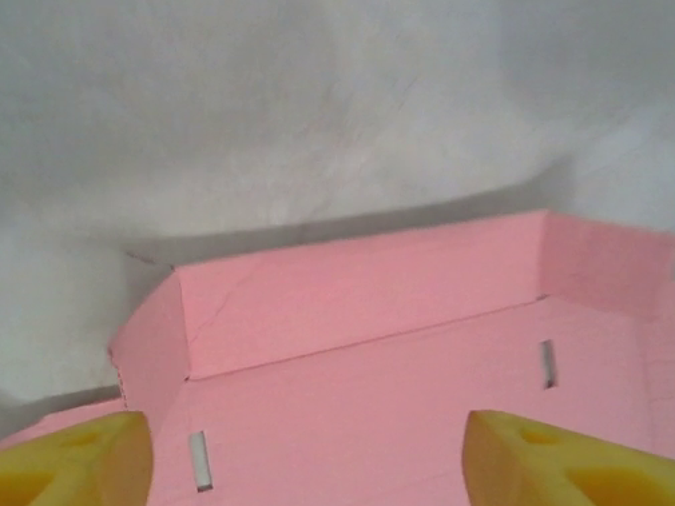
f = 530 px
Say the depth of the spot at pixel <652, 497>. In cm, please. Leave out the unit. 6.9
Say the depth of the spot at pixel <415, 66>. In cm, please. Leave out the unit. 20.8
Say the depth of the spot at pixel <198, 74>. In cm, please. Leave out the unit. 17.5
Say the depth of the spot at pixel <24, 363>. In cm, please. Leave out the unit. 15.4
